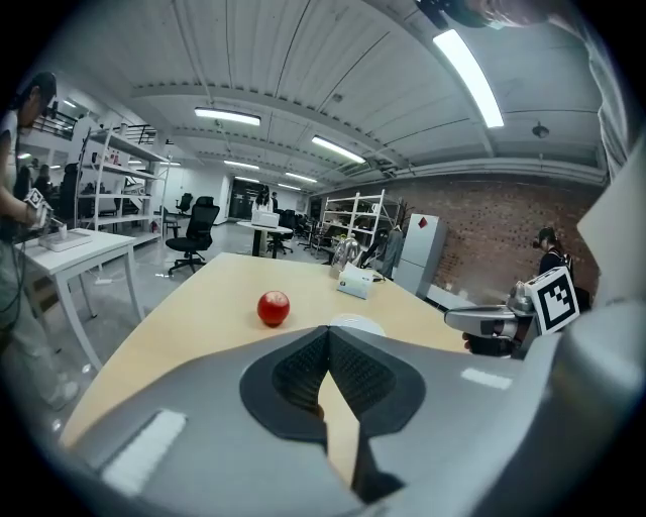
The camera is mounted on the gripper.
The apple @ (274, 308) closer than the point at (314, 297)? yes
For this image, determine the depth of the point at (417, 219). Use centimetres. 234.7 cm
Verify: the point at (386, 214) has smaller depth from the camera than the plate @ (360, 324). no
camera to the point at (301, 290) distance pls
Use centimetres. 55.8 cm
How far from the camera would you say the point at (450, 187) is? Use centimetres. 228.9 cm
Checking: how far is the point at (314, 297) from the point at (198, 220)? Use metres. 2.351 m
